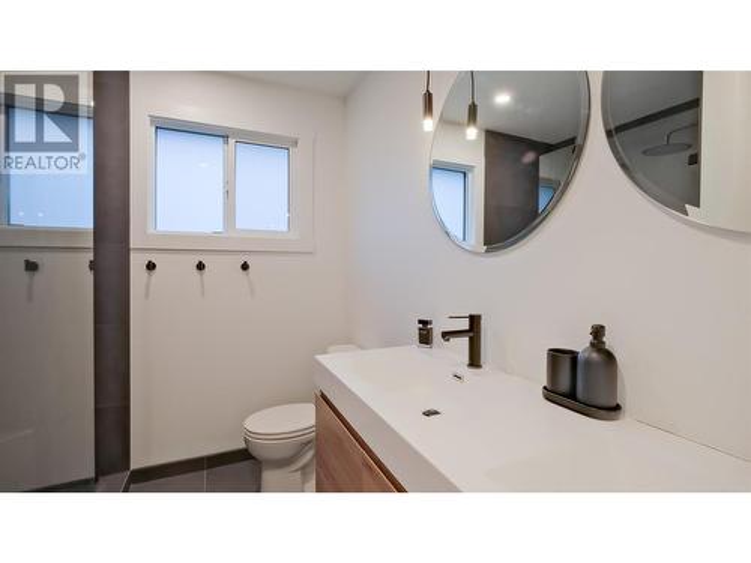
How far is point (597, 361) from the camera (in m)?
0.734
